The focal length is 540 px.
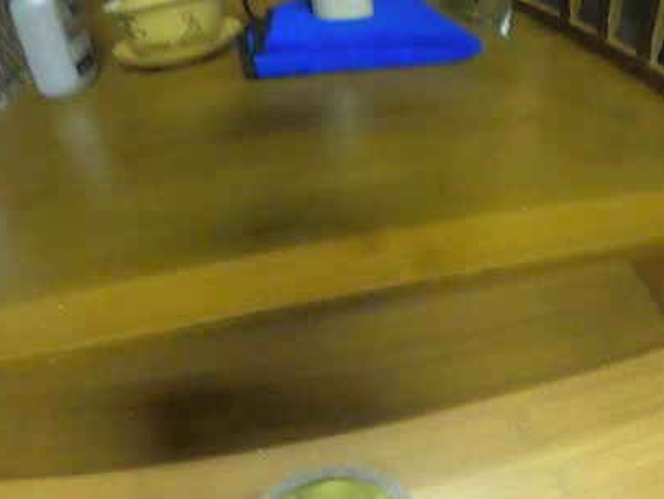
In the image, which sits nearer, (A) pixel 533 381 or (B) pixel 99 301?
(B) pixel 99 301

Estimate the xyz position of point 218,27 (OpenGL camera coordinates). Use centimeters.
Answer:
(-7.3, 17.0, -32.1)

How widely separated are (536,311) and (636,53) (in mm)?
218

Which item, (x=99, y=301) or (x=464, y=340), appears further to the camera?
(x=464, y=340)

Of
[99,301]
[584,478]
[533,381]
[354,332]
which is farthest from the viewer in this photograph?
[354,332]

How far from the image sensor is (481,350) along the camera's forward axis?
10.85 inches

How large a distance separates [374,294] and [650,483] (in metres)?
0.19

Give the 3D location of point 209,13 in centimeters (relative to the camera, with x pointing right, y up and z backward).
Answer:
(-7.6, 17.3, -30.4)

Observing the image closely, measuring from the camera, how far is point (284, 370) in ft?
0.89

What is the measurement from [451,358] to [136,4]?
29.9 cm

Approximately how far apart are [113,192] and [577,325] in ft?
0.85

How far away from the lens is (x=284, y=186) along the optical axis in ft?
0.71

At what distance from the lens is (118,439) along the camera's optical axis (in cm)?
24.3

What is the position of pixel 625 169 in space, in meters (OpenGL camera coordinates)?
(0.134, 0.047, -0.221)

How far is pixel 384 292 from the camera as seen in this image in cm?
17.4

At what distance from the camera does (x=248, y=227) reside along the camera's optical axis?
199 mm

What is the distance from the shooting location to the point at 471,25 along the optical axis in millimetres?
378

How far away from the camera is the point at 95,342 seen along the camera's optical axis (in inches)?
6.38

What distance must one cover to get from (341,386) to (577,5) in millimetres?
370

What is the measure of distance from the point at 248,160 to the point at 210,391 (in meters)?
0.13

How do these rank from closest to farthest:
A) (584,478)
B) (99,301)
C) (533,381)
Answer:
(99,301), (584,478), (533,381)

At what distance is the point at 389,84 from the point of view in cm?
28.9

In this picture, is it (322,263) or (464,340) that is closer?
(322,263)
